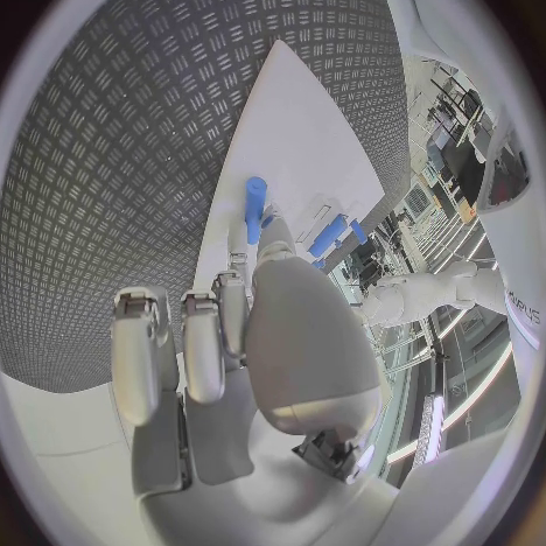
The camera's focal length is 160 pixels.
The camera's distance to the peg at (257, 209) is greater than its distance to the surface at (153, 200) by four centimetres.
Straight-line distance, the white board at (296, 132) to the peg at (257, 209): five centimetres.
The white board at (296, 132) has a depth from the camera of nine centimetres.
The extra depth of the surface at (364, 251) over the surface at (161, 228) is one hundred forty-eight centimetres.
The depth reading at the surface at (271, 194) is twelve centimetres.
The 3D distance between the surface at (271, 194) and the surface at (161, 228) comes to nine centimetres.
